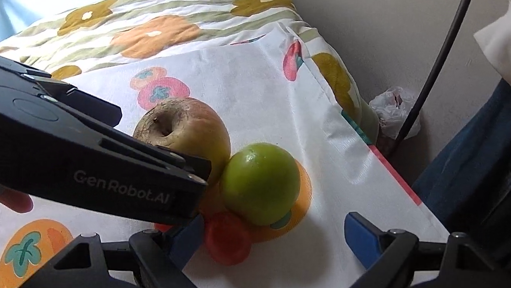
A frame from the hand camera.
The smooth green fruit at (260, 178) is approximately five centimetres in width.
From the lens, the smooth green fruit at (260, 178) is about seventeen centimetres away.
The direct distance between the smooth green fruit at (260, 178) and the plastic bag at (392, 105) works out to sixty-seven centimetres.
